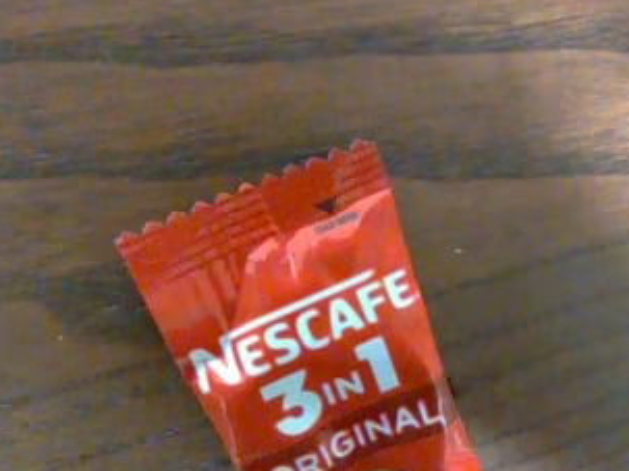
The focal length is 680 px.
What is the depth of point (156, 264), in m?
0.08
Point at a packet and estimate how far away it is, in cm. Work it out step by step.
Pixel: (272, 272)
Endpoints: (232, 461), (444, 376)
Apparent size = √((444 − 232)² + (461 − 376)²) = 228 px
Actual size ≈ 3.0 cm
Depth = focal length × actual size / apparent size = 680 × 3.0 / 228 = 8.9 cm
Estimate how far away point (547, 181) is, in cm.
9.9
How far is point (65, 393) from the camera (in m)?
0.09
